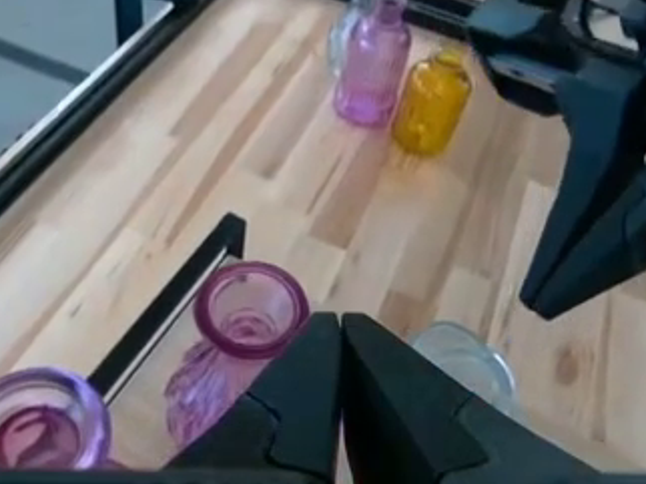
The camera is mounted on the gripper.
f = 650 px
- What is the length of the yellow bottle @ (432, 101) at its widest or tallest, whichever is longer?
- 107 mm
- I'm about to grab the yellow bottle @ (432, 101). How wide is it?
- 60 mm
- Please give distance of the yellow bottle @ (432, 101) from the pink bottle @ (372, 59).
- 71 mm
